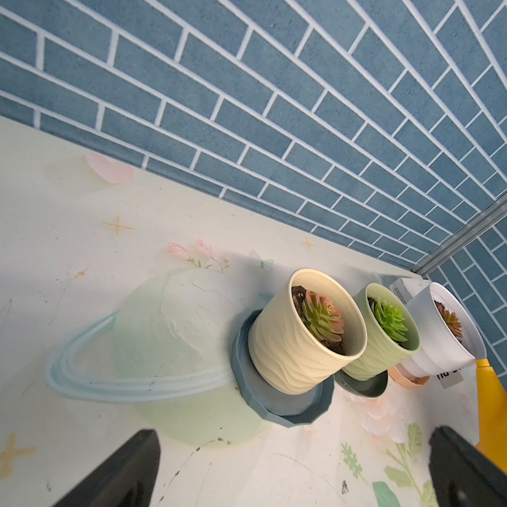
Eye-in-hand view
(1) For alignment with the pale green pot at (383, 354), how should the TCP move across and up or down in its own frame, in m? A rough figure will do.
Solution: The in-plane displacement from the gripper axis to the pale green pot at (383, 354) amounts to 0.11 metres to the right and 0.16 metres down.
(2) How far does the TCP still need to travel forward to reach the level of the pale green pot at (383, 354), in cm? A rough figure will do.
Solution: Counting only the direction the gripper points, the pale green pot at (383, 354) is ahead of the jaw tips by 21 centimetres.
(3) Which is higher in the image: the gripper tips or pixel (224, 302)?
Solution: In the image, pixel (224, 302) appears higher than the gripper tips.
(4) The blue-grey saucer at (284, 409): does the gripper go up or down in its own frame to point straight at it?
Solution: In the gripper frame, the vertical direction toward the blue-grey saucer at (284, 409) is down.
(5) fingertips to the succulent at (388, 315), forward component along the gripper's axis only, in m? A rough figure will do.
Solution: The approach depth from the fingertips to the succulent at (388, 315) is about 0.25 metres.
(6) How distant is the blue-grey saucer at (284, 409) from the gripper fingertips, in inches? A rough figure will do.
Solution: Distance from the claw tips to the blue-grey saucer at (284, 409) is estimated at 9 inches.
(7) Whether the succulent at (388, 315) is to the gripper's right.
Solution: Yep.
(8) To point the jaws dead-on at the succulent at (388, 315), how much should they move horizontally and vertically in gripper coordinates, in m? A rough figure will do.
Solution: The in-plane displacement from the gripper axis to the succulent at (388, 315) amounts to 0.13 metres to the right and 0.13 metres down.
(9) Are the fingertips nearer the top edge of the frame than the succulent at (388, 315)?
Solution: Nope.
